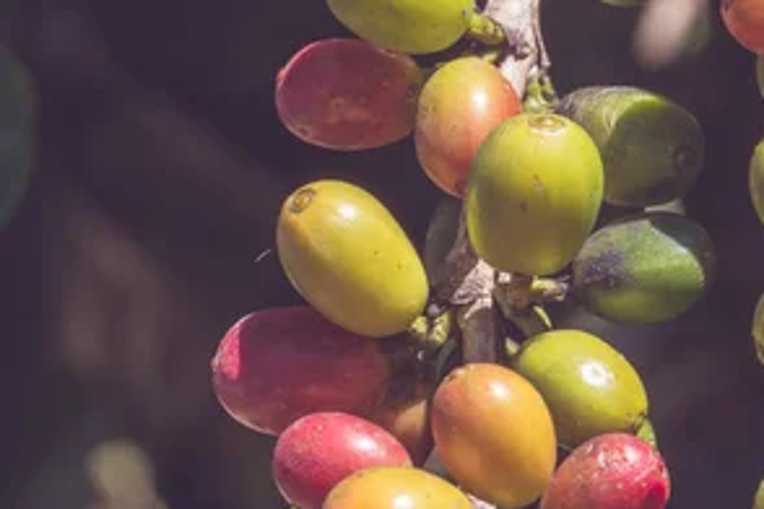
Input: Find the true width of the coffee cherry located at [294, 370].
Output: About 1 cm.
Input: Determine the physical width of the green coffee cherry located at [534, 193].
Output: Roughly 1 cm.
Input: Distance, the coffee cherry located at [294, 370] to the cluster of coffee cherries located at [443, 419]?
Output: The distance is about 2 cm.
